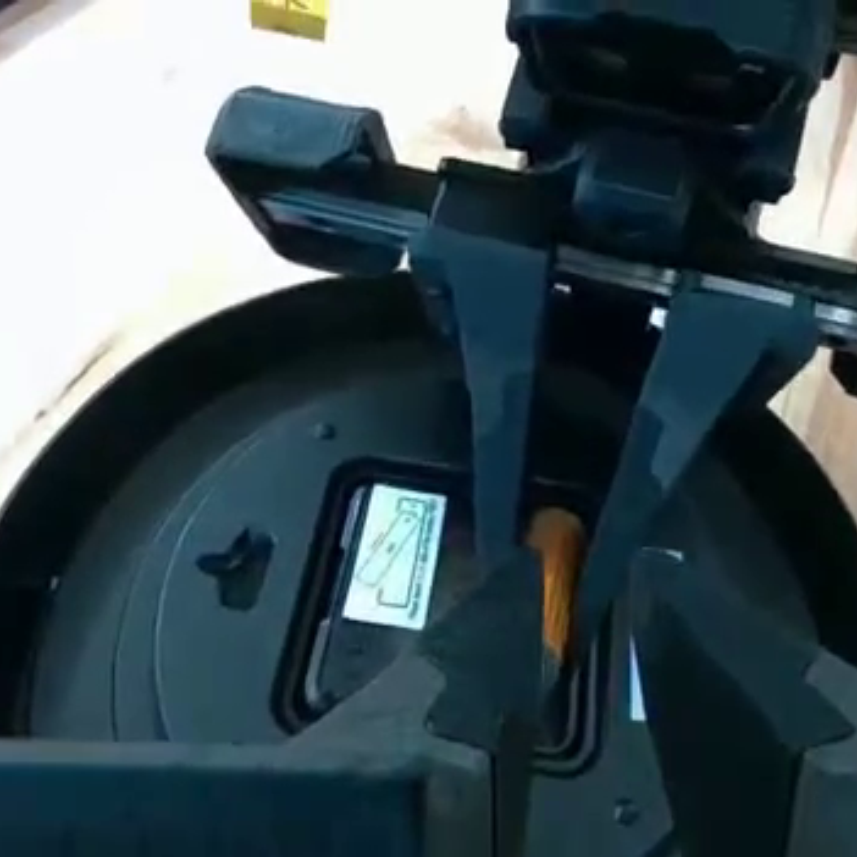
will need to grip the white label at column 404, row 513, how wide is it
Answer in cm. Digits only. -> 1.8
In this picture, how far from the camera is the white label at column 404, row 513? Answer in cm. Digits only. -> 17.9
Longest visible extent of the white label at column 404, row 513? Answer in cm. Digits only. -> 3.1
